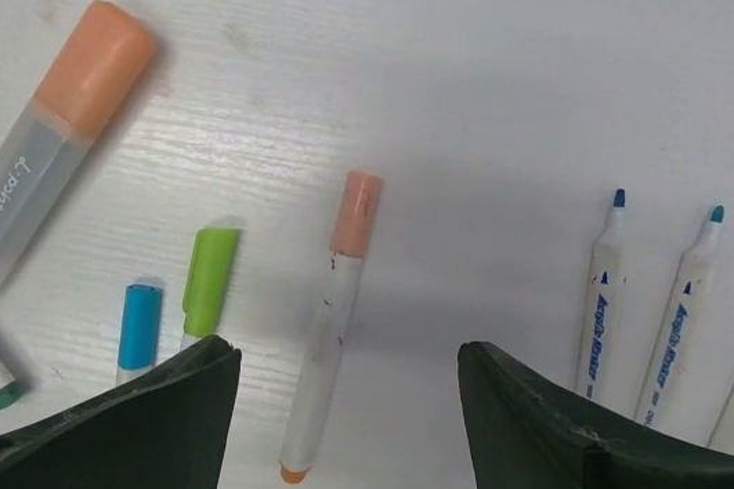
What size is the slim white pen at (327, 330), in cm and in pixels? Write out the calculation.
True span ≈ 12.5 cm
Edges: (290, 484), (367, 173)
Span in the image = √((367 - 290)² + (484 - 173)²) = 320 px
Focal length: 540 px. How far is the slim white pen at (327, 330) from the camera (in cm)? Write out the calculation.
Distance = focal length × true span / span in the image = 540 × 12.5 / 320 = 21.1 cm
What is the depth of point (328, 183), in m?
0.202
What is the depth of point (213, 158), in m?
0.199
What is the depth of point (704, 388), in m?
0.218
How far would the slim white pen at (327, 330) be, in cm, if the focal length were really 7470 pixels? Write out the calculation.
Distance = focal length × true span / span in the image = 7470 × 12.5 / 320 = 291.8 cm
